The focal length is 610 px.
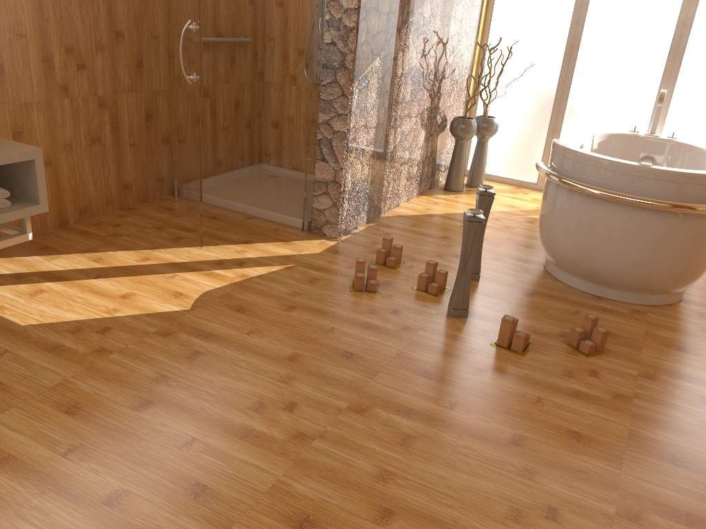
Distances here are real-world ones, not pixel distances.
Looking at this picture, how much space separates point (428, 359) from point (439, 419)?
0.36 meters

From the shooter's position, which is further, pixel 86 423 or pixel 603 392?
pixel 603 392

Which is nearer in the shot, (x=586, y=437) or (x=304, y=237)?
(x=586, y=437)

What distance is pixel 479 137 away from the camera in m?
4.65

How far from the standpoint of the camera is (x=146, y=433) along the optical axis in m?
1.79

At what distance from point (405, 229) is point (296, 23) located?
1.70 meters

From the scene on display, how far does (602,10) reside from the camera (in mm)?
4340

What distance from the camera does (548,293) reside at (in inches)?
118

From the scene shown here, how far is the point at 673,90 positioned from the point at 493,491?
3651mm

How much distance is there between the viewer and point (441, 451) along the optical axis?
6.02 ft

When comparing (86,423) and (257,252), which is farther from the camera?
(257,252)

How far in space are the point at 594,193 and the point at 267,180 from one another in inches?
94.9

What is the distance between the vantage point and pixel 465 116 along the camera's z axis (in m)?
4.42

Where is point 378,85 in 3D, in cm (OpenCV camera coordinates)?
(14, -98, 333)

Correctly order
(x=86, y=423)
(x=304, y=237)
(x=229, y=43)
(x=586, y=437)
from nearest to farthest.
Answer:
(x=86, y=423)
(x=586, y=437)
(x=304, y=237)
(x=229, y=43)

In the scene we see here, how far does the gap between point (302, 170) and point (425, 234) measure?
1327mm

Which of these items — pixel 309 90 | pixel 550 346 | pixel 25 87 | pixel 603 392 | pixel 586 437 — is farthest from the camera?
pixel 309 90

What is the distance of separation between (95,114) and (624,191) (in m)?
2.66

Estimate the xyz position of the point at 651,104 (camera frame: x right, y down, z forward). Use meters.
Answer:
(2.14, -1.15, 4.38)

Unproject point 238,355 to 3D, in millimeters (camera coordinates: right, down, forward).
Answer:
(-416, 330, 2229)

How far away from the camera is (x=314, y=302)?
2677mm

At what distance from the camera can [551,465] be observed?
1823 millimetres

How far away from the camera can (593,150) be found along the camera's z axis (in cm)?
405
